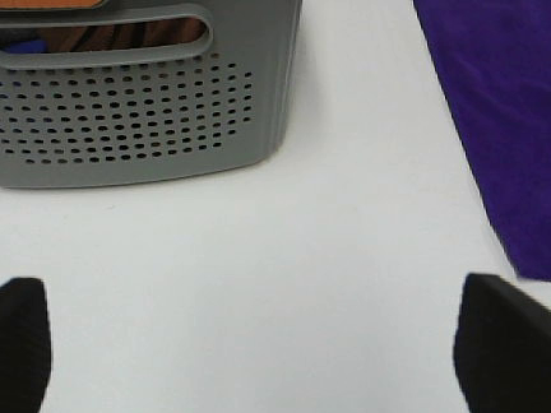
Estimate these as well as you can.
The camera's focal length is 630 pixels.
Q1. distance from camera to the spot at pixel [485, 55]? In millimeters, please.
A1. 549 millimeters.

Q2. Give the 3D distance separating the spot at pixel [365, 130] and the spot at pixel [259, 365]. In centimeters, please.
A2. Estimated: 21 centimeters.

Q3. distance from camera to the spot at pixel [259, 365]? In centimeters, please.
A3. Its depth is about 38 centimeters.

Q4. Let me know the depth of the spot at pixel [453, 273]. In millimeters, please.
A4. About 419 millimeters from the camera.

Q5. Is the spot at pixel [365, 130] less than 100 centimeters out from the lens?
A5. Yes

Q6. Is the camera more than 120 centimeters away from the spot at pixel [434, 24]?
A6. No

